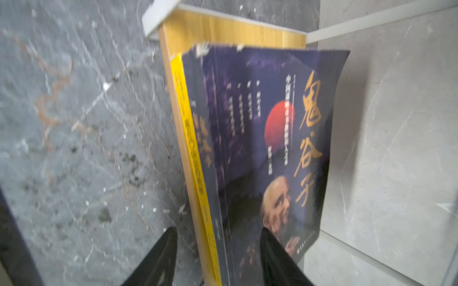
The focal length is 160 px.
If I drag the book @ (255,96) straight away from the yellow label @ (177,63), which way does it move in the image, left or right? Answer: Right.
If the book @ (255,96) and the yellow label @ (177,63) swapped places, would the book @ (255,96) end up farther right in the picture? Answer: No.
